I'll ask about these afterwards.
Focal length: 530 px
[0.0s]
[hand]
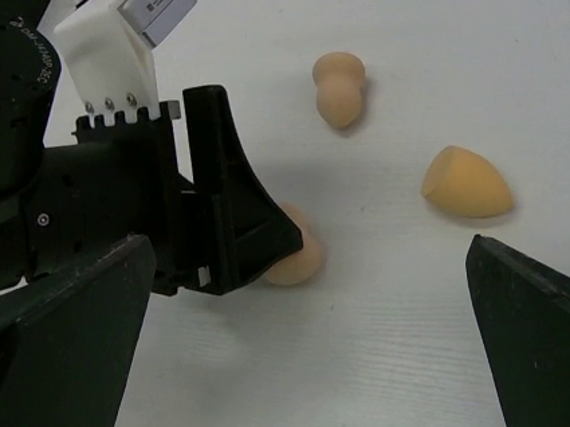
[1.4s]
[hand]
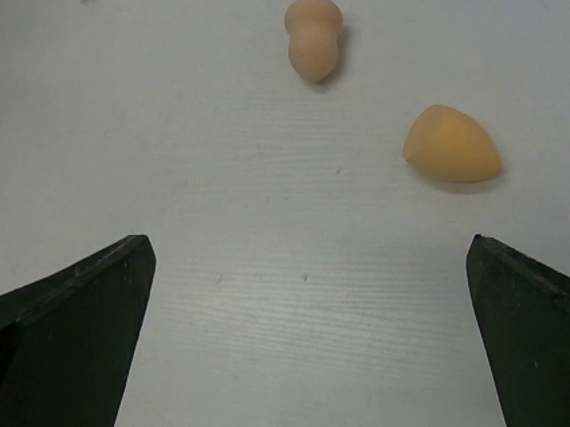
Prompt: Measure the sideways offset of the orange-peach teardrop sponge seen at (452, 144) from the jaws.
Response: right 0.077 m

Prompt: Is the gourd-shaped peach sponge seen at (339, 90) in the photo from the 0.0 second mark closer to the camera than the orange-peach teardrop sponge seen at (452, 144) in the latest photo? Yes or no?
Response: no

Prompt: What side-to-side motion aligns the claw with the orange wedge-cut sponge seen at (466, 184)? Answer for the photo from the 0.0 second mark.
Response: right 0.091 m

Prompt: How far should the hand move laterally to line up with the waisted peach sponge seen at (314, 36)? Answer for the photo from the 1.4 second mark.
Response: right 0.004 m

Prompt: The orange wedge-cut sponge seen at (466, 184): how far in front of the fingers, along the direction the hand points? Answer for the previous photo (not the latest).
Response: approximately 0.115 m

